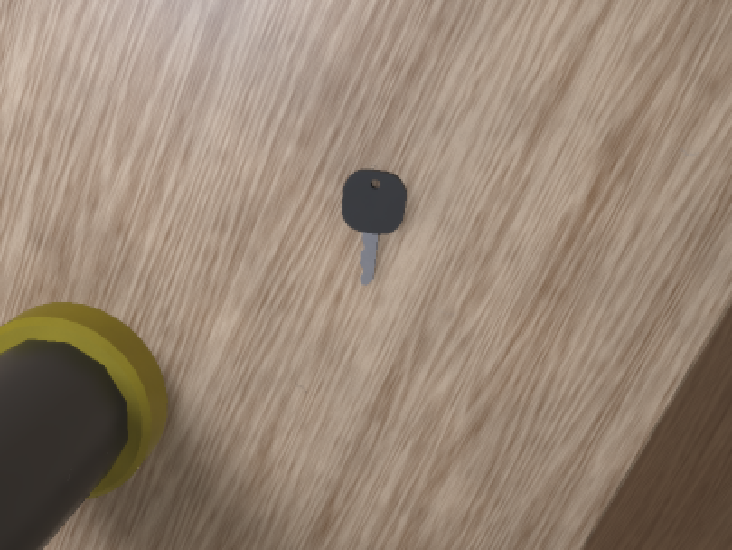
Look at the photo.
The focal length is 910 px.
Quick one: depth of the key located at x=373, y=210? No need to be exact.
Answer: 0.37 m.
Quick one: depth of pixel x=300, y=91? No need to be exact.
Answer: 0.37 m.
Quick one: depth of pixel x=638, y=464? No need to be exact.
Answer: 1.11 m.
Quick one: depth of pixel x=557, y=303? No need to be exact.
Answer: 0.38 m.
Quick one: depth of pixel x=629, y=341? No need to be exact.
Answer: 0.38 m.
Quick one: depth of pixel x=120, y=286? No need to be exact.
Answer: 0.41 m.
